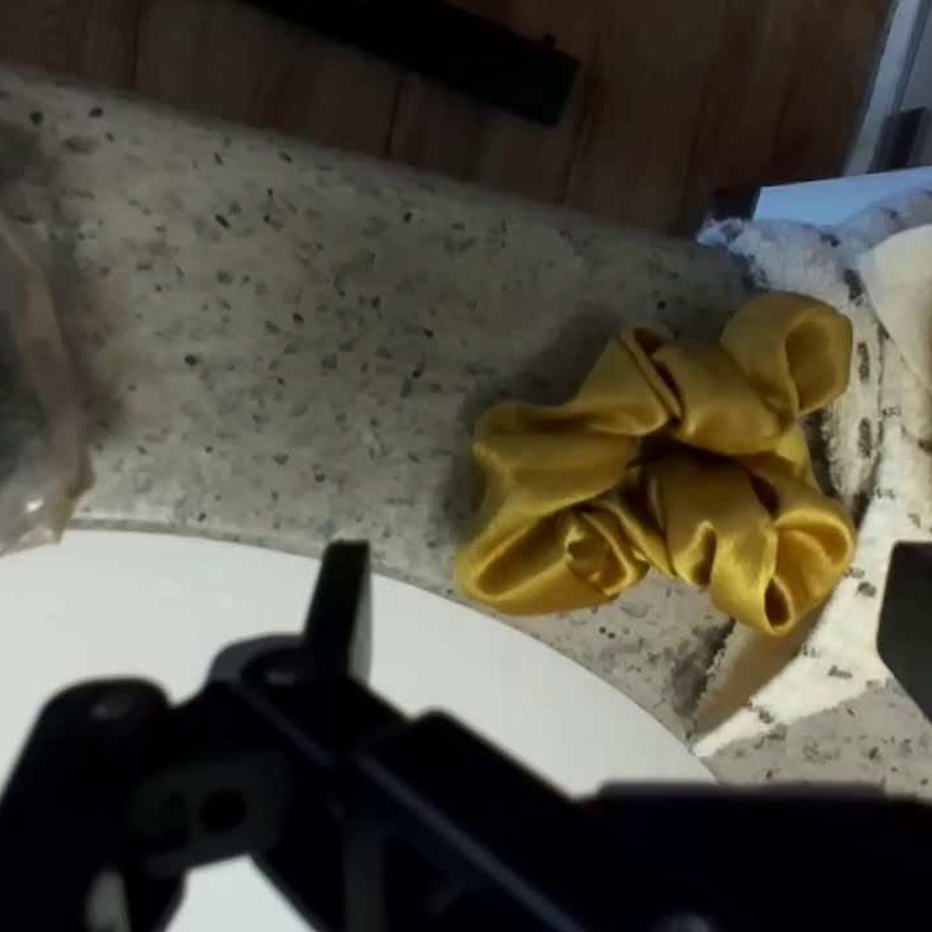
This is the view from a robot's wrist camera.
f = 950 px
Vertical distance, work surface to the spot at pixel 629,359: 2.4 cm
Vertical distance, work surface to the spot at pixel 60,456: 3.1 cm
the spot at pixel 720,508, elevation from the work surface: 3.4 cm
